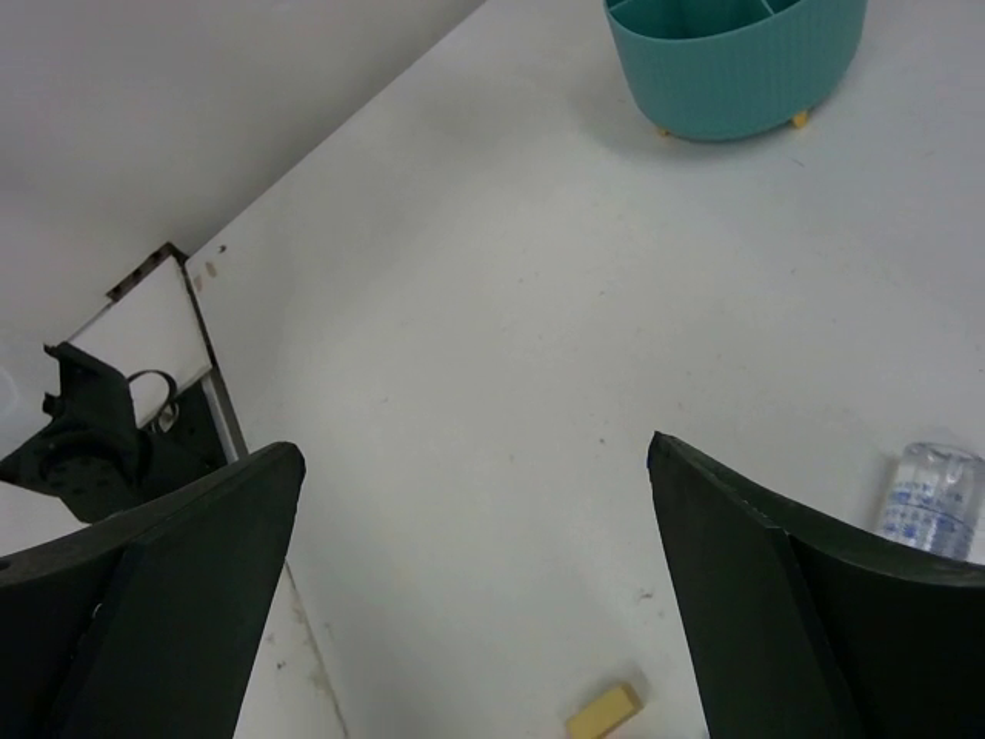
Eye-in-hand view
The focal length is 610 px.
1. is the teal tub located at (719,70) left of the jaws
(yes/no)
No
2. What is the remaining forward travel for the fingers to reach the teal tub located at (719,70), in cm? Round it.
27 cm
